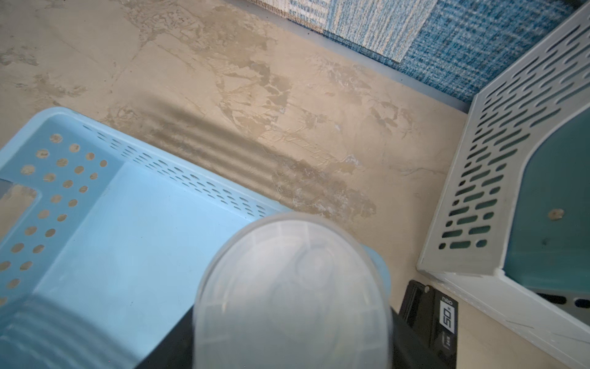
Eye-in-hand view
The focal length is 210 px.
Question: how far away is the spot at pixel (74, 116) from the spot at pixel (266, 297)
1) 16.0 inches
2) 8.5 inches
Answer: 2

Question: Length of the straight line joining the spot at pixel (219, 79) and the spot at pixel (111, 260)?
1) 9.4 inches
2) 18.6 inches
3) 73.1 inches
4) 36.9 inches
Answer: 1

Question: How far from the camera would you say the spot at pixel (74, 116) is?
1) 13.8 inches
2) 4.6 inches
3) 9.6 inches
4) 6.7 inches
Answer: 4

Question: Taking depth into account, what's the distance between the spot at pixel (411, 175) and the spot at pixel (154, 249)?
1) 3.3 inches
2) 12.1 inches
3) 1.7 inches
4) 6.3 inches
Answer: 2

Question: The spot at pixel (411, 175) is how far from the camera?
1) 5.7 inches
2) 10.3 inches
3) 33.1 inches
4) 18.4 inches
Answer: 2

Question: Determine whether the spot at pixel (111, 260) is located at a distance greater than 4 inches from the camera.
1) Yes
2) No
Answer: 1

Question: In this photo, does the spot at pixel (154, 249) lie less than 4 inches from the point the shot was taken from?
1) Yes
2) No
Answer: 2

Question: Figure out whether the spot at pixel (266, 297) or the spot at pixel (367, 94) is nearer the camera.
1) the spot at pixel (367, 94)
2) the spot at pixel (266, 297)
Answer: 2

